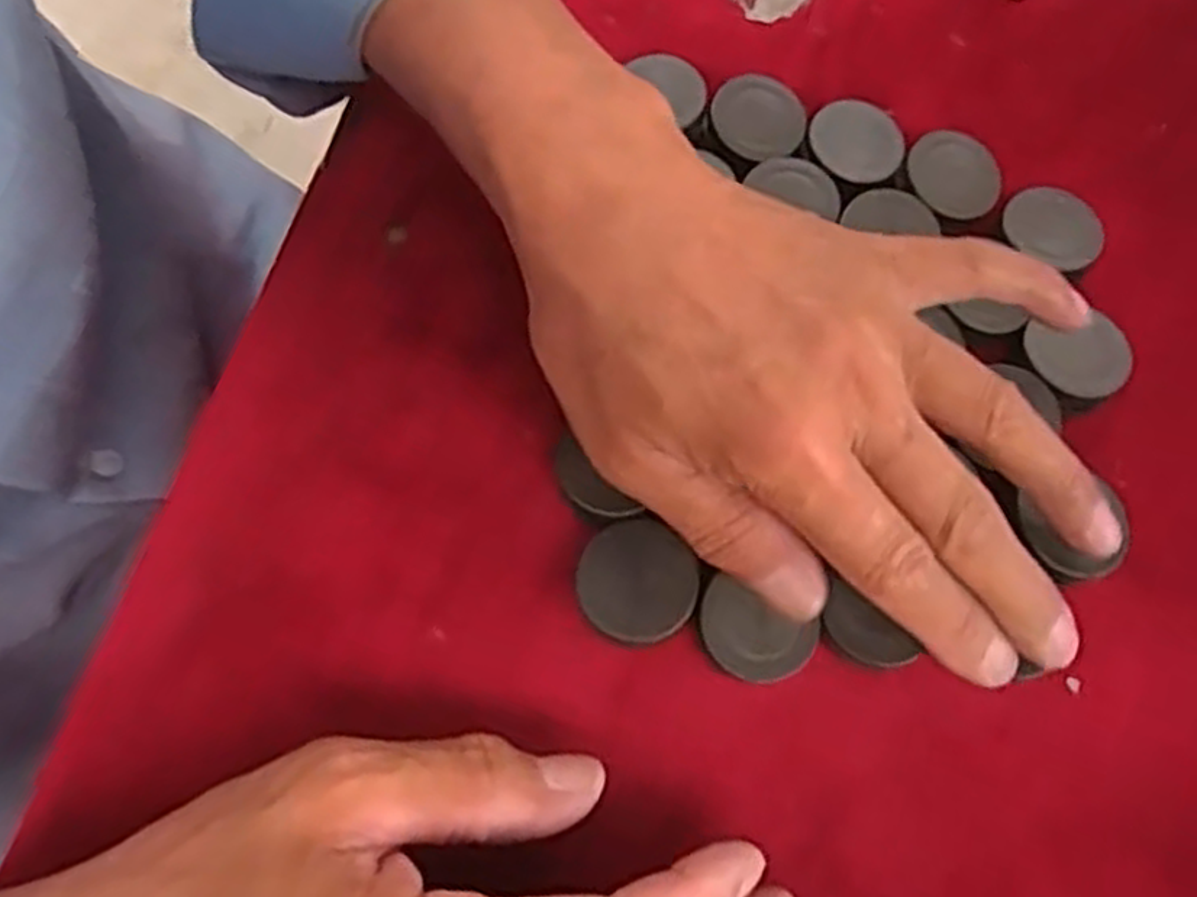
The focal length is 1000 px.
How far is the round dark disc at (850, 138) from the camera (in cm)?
33.9
